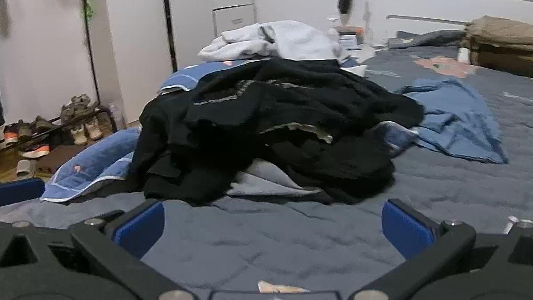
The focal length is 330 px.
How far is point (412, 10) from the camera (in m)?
1.62
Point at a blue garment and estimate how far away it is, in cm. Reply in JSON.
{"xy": [451, 113], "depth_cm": 65.3}
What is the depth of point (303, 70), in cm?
54.5
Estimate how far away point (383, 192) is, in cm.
49.9
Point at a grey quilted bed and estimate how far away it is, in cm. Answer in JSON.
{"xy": [478, 202], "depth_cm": 43.9}
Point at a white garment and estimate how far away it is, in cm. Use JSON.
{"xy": [277, 41], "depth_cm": 114.8}
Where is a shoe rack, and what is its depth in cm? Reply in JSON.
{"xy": [45, 131], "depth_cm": 165.9}
